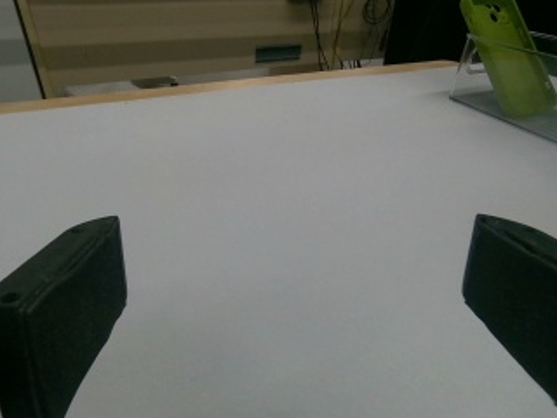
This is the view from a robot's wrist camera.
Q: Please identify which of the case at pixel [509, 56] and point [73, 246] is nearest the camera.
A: Point [73, 246]
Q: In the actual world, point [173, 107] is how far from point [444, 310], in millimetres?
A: ~324 millimetres
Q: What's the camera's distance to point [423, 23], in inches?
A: ~57.4 inches
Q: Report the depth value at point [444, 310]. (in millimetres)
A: ~197 millimetres
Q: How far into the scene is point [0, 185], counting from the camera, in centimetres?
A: ~25.8 centimetres
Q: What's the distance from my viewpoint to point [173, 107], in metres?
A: ~0.398 metres
